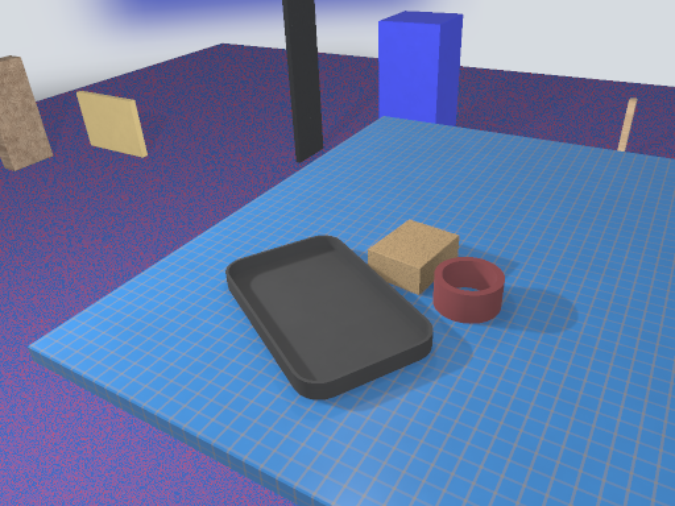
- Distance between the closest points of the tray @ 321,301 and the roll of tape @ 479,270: 4.2 centimeters
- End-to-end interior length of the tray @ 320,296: 30.6 centimeters
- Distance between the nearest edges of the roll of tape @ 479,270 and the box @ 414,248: 1.6 centimeters
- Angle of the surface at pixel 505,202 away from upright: 90°
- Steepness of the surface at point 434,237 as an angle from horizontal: 0°
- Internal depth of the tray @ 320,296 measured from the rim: 2.3 centimeters
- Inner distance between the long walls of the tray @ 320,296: 18.9 centimeters
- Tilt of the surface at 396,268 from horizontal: 89°
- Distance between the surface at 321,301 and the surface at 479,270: 23.6 centimeters
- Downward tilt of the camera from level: 32°
